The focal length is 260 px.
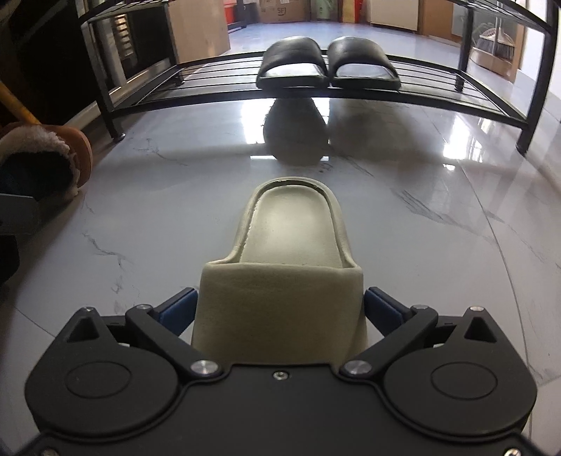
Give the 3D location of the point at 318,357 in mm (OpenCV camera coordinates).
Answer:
(17, 59, 110)

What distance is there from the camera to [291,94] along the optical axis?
0.337 meters

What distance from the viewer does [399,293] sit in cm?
18.4

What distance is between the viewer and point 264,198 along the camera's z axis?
220 millimetres

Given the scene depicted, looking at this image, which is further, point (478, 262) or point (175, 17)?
point (175, 17)

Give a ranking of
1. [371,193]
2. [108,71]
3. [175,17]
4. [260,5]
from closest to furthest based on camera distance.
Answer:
[371,193], [108,71], [175,17], [260,5]

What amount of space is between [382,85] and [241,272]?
1.106 ft

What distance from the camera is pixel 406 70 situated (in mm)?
564

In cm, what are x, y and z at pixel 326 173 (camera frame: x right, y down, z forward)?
(5.0, -6.3, 28.4)

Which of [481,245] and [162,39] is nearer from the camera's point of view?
[481,245]

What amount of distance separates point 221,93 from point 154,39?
1.401 feet

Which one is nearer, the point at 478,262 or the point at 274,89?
the point at 478,262

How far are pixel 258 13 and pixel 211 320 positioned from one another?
3.054 meters

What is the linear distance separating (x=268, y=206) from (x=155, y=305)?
0.411 feet

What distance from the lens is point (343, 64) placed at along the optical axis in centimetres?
33.7

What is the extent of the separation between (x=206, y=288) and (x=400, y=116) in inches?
16.15

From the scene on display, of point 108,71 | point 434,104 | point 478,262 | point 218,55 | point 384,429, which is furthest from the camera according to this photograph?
point 218,55

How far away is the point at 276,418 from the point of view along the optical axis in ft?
0.135

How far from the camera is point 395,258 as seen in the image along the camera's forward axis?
0.204 meters

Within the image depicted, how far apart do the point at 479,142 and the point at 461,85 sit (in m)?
0.318

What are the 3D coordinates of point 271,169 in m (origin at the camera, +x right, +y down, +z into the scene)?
(-0.012, -0.069, 0.295)

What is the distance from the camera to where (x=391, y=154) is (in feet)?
0.993

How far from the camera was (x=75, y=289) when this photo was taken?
20.3 centimetres
